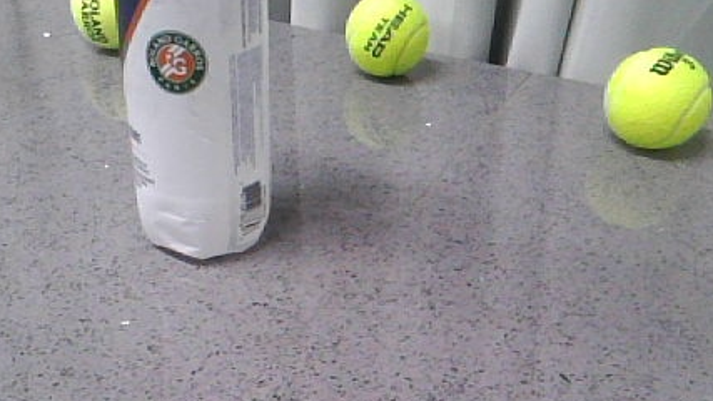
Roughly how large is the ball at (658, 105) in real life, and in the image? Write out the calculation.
Real size ≈ 6.5 cm
Edges: (648, 51), (667, 148)
Size in pixels = √((667 − 648)² + (148 − 51)²) = 99 px
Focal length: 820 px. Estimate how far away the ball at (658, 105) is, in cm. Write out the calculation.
Depth = focal length × real size / size in pixels = 820 × 6.5 / 99 = 53.8 cm
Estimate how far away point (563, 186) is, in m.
0.531
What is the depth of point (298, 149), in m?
0.565
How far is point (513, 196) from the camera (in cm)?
51.9
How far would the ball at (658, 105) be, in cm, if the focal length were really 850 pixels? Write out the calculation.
Depth = focal length × real size / size in pixels = 850 × 6.5 / 99 = 55.8 cm
